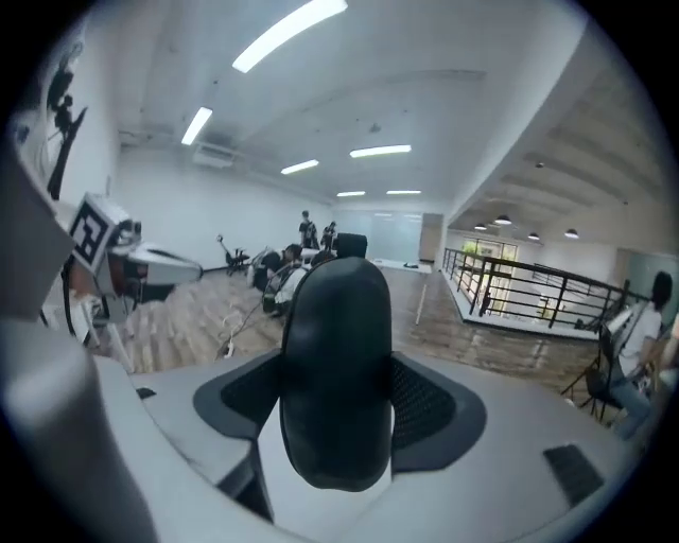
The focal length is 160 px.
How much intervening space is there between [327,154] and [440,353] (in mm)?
4139

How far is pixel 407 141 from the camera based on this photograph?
2462 mm

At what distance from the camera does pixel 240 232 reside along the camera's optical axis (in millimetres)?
3568

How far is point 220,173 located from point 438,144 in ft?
15.617

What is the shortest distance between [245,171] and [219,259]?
2230 mm

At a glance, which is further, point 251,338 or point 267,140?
point 267,140

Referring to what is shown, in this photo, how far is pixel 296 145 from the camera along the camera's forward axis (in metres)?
2.823

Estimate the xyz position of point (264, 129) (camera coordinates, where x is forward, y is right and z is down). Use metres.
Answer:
(2.220, -1.413, -2.615)

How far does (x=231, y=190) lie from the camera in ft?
10.521

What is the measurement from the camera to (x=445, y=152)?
248.6 cm

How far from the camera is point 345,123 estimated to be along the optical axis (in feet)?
7.116

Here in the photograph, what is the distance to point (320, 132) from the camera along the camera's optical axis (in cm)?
241.3

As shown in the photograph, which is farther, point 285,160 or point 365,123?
point 285,160

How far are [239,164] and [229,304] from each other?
3237mm

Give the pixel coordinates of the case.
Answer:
(333,383)

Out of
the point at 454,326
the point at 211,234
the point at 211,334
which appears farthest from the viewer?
the point at 211,234

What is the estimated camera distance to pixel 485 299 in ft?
5.325

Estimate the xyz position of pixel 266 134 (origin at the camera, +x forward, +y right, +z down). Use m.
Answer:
(2.353, -1.426, -2.634)
